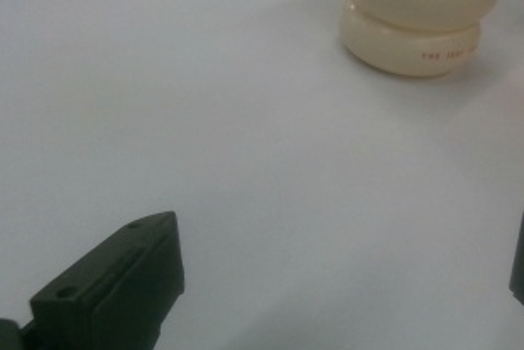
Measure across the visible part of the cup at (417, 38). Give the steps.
Actual size ≈ 9.4 cm
Edge pixels: (340, 38), (479, 38)
Apparent size = 479 - 340 = 139 px
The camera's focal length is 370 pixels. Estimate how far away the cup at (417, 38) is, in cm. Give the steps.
Distance = focal length * actual size / apparent size = 370 * 9.4 / 139 = 25.0 cm
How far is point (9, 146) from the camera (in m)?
0.187
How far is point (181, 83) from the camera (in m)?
0.233
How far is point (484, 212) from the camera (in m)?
0.183
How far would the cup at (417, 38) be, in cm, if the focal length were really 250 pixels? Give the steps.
Distance = focal length * actual size / apparent size = 250 * 9.4 / 139 = 16.9 cm
